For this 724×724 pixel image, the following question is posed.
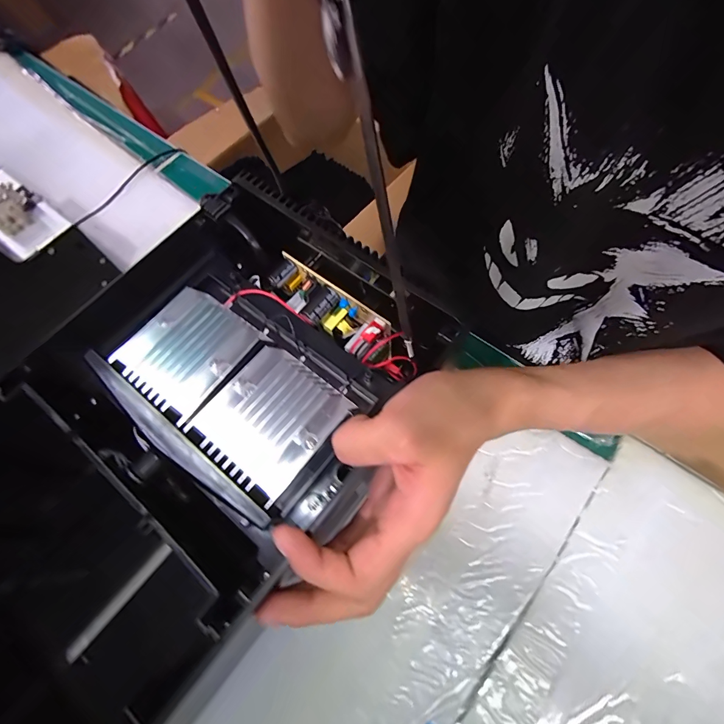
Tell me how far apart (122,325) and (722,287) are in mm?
351

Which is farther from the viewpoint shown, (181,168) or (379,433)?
(181,168)

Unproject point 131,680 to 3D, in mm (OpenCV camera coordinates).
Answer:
(-147, 204, 253)

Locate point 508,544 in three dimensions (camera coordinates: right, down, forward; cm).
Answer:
(10.8, 13.4, 28.9)

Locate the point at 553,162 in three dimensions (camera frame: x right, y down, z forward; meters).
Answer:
(0.108, -0.112, 0.219)

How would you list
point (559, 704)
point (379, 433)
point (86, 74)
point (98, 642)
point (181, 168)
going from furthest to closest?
point (86, 74) → point (181, 168) → point (98, 642) → point (559, 704) → point (379, 433)

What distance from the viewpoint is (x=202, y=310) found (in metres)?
0.27

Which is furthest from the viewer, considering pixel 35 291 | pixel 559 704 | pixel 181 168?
pixel 181 168

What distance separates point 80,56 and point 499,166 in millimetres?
1421

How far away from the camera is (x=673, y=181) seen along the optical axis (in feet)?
0.65

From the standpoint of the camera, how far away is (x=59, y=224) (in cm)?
35.3

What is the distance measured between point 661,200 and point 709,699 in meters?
0.30

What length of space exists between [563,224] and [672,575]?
0.25 meters

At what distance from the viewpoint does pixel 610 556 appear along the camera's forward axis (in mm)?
280

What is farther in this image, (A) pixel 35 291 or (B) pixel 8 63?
(B) pixel 8 63

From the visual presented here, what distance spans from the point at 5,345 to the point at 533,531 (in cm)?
48.2

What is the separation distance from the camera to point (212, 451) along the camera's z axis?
8.50 inches

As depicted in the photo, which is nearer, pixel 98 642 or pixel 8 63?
pixel 98 642

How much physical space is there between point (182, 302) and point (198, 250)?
4.4 cm

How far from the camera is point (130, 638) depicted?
0.887ft

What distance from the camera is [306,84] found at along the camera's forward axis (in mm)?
244

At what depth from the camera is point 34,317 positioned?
0.37 metres

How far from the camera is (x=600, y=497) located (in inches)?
11.72
